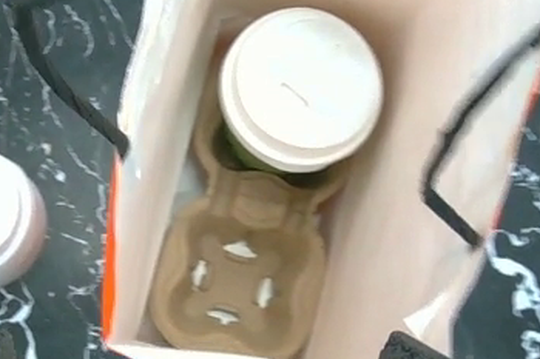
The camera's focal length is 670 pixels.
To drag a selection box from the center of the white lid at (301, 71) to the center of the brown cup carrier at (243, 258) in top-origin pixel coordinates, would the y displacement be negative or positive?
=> positive
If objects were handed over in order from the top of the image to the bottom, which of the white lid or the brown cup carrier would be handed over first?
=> the white lid
